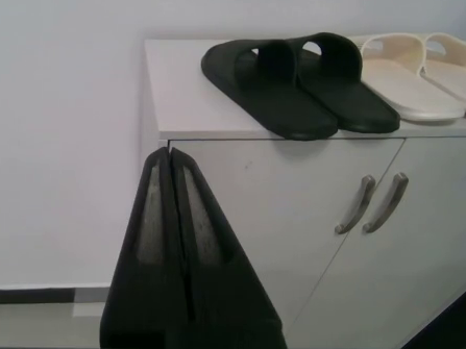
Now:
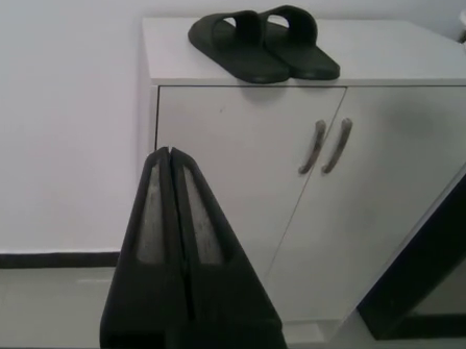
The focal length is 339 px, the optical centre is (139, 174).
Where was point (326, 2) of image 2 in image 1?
[360, 20]
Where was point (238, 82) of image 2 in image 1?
[269, 135]
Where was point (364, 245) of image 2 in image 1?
[403, 303]
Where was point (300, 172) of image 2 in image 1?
[339, 231]
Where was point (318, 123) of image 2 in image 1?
[365, 178]
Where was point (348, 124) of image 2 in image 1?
[403, 180]
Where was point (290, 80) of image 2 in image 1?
[336, 133]
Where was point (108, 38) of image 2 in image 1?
[106, 61]
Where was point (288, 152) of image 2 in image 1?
[325, 211]
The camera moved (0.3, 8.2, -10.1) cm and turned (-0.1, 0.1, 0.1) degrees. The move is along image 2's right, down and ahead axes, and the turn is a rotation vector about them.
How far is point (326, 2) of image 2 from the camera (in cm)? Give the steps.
In image 1: (360, 20)
Lens distortion: too large to triangulate
Estimated depth ≈ 70.4 cm
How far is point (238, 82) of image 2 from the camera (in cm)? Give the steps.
In image 1: (269, 135)
Lens distortion: small
Without the rotation = (269, 135) rotated by (0.1, -0.1, -0.1) degrees = (268, 134)
Shift in y = 134 - 82 = 52 px
Pixels from centre = 134 - 174 = -40 px
Depth = (focal length · move down - pixels from centre · move ahead) / shift = (339 · 8.2 - (-40) · (-10.1)) / 52 = (2779.8 - 404) / 52 = 2375.8 / 52 = 45.7 cm
